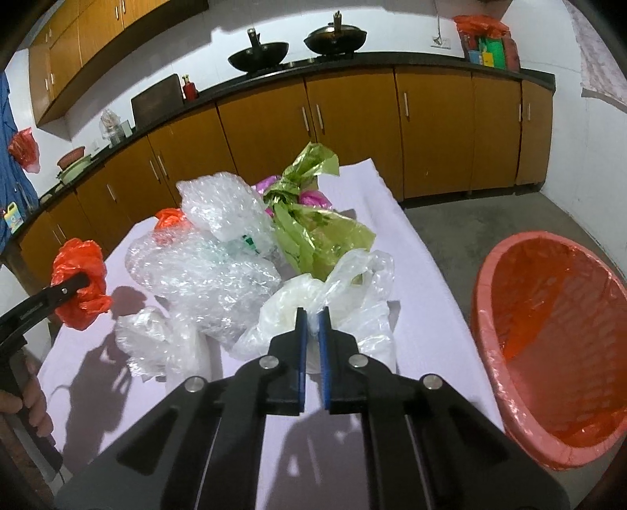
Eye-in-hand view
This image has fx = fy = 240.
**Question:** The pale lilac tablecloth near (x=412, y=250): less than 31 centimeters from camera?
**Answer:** Yes

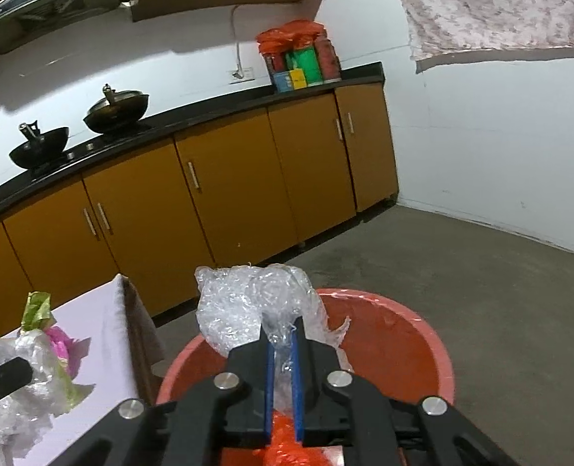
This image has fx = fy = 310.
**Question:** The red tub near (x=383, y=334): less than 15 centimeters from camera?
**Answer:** No

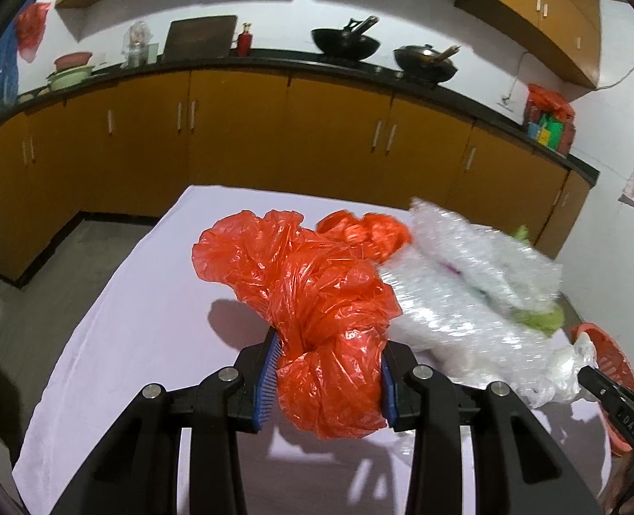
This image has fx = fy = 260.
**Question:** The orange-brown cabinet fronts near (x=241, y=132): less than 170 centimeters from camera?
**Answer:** Yes

